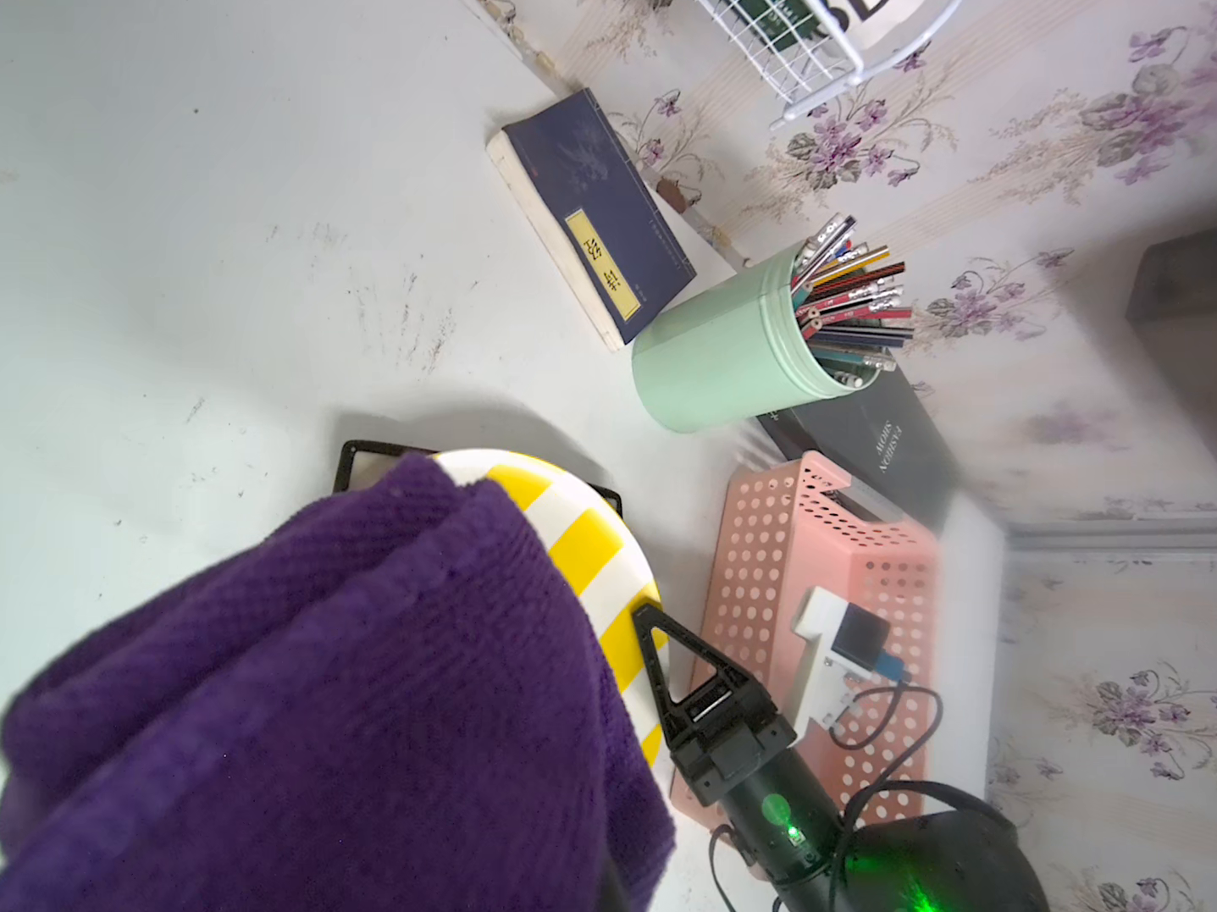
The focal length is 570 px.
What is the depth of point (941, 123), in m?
0.449
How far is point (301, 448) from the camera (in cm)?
35.8
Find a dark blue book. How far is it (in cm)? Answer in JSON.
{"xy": [560, 154], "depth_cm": 47.4}
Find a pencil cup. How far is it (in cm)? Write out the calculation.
Position in the image: (723, 362)
Edge pixels: (707, 290), (754, 414)
Size in the image = √((754 - 707)² + (414 - 290)²) = 133 px
True size ≈ 9.5 cm
Distance from the camera = focal length × true size / size in the image = 570 × 9.5 / 133 = 40.7 cm
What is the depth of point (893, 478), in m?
0.599
